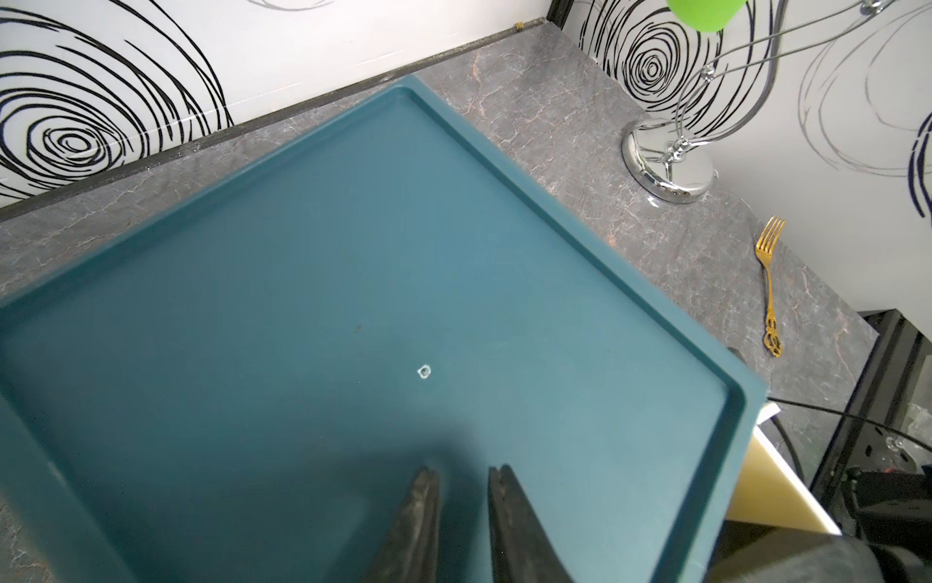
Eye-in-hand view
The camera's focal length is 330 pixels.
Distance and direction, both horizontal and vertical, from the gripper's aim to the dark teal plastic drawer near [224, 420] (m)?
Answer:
Left 0.072m, up 0.012m
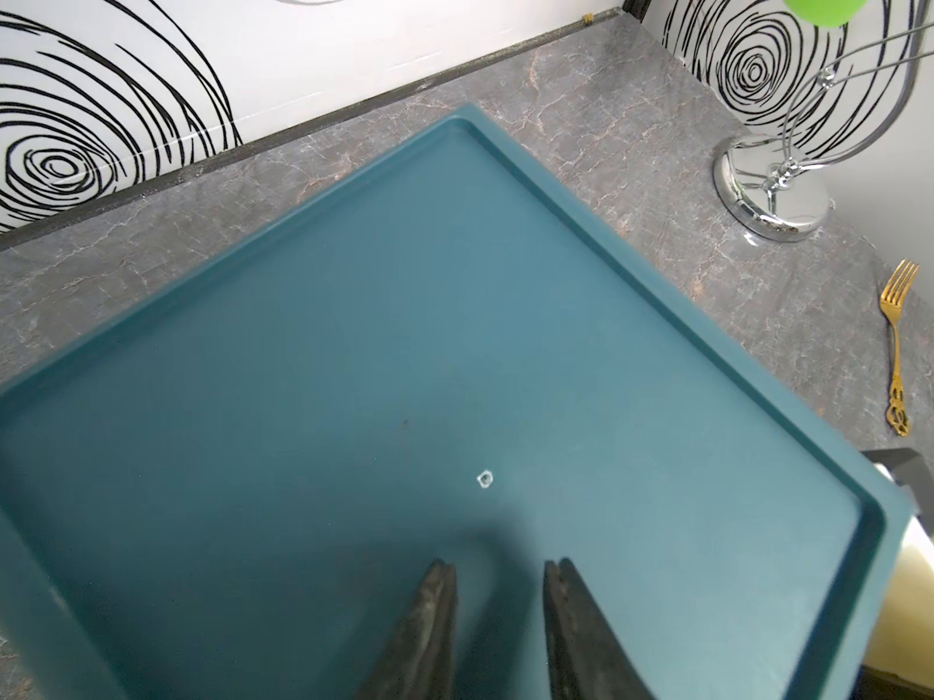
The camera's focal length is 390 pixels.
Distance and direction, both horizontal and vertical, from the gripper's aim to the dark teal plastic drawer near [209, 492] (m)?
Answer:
Left 0.074m, up 0.014m
